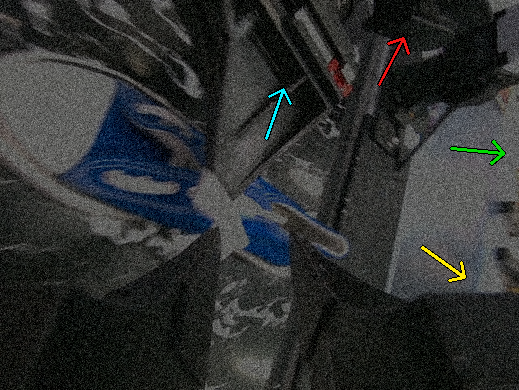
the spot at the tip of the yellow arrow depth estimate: 58.6 centimetres.
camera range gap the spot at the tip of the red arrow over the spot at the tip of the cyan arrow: 6.0 centimetres.
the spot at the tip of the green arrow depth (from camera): 74.3 centimetres.
